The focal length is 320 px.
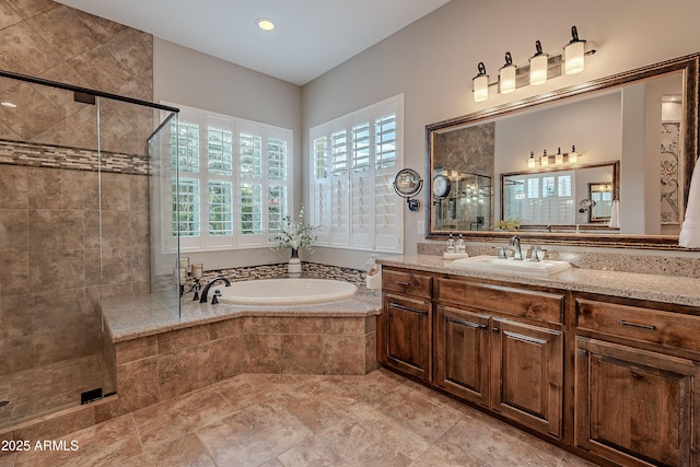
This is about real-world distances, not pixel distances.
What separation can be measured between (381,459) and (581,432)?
1.01 meters

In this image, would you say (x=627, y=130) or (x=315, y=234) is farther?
(x=315, y=234)

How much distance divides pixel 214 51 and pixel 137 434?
3551 mm

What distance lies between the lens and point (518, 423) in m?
1.87

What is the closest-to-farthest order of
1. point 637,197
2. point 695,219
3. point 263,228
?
point 695,219
point 637,197
point 263,228

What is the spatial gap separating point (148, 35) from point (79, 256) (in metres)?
2.23

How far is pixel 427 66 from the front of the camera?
9.53 feet

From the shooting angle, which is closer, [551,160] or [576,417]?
[576,417]

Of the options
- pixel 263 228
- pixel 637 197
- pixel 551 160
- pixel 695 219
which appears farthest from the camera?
pixel 263 228

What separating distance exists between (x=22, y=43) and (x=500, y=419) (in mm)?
4555

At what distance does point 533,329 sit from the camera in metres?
1.75

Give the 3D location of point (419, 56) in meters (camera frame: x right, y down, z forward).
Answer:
(0.65, -1.65, 2.96)

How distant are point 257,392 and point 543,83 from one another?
2.95m

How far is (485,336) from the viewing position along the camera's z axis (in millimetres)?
1950

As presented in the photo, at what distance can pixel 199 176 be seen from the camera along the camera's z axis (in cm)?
348

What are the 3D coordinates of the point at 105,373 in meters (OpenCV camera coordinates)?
(-1.72, 0.99, 2.25)

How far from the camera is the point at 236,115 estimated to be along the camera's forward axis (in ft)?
12.3

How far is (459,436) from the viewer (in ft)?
6.02

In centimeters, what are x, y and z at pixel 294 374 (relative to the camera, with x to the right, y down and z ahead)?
(-45, 114, 258)

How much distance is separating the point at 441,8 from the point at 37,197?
3.73 metres

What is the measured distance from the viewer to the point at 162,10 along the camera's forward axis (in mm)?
2820

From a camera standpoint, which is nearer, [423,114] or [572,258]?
[572,258]

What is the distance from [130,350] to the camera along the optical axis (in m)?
2.10
